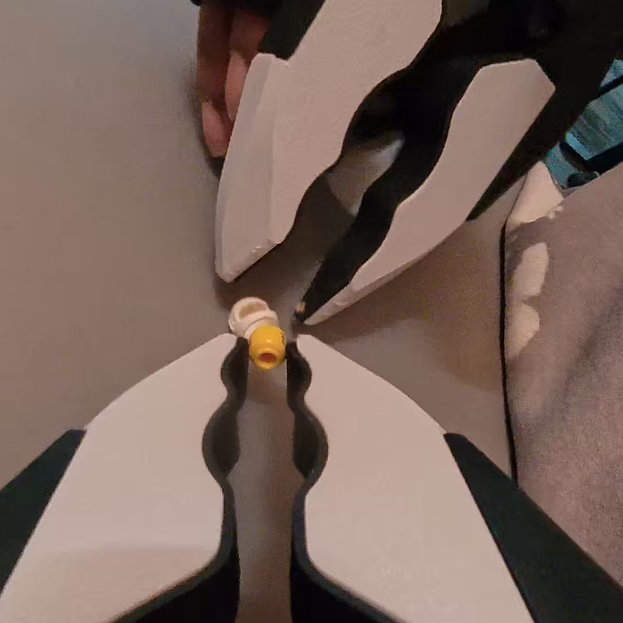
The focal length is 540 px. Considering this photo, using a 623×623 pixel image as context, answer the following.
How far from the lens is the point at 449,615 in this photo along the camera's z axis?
2.46 inches

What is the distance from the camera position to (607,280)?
0.810 ft

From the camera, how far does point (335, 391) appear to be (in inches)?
4.13

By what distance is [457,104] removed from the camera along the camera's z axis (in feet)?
0.50

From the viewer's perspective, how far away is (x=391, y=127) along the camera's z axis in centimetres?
18.8

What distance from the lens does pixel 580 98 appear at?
0.17 m

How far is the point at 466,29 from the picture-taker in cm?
16.4

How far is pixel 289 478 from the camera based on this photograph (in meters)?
0.16

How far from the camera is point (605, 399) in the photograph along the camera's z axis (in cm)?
22.3
